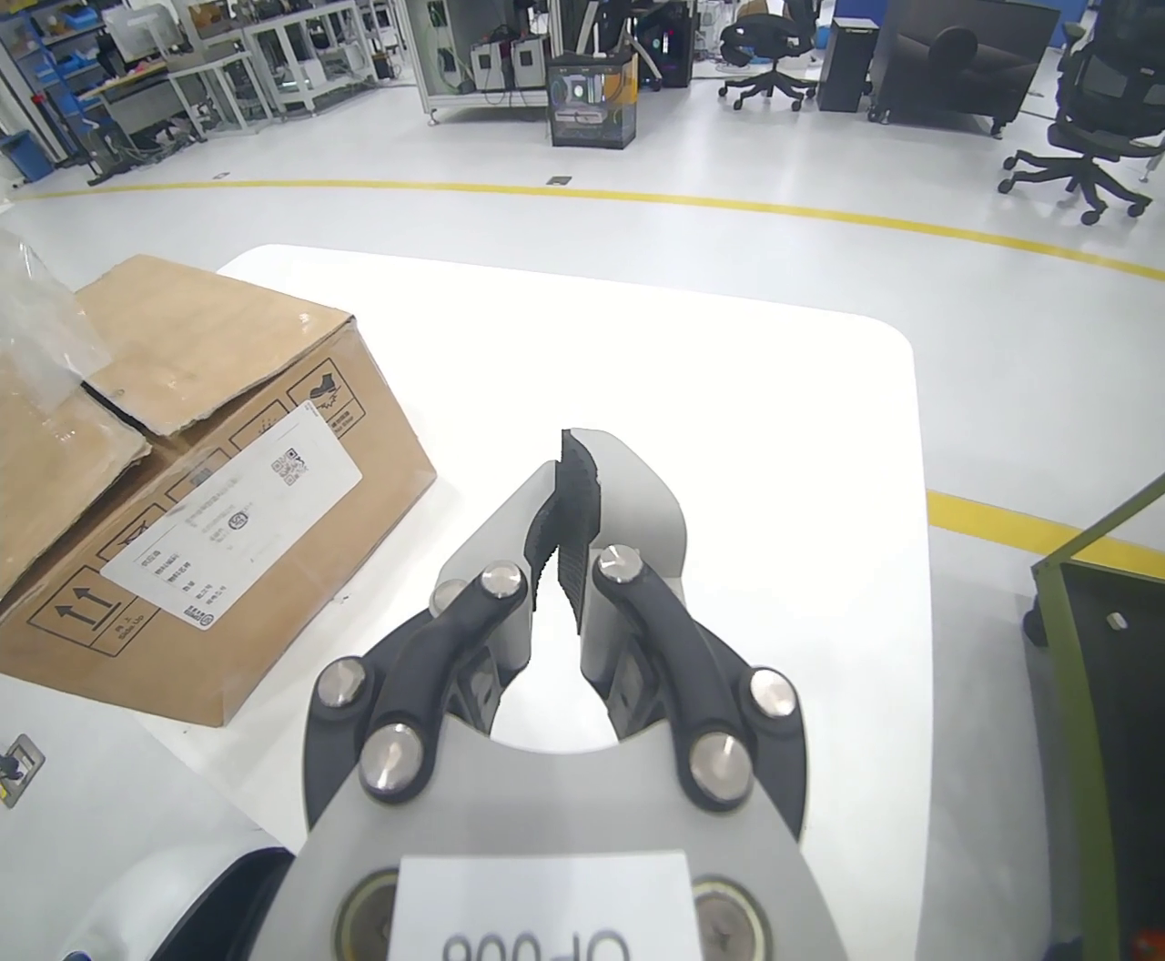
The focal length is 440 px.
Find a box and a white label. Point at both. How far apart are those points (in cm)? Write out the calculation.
Box: pixel (184, 511), depth ≈ 22.1 cm
White label: pixel (224, 535), depth ≈ 24.4 cm
Gap across the image ≈ 1.6 cm
Depth gap = 24.4 − 22.1 = 2.3 cm
Straight-line distance = √(gap across the image² + depth gap²) = √(1.6² + 2.3²) = 2.8 cm
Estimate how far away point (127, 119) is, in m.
3.401
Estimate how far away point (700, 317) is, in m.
0.488
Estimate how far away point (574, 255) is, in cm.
177.8
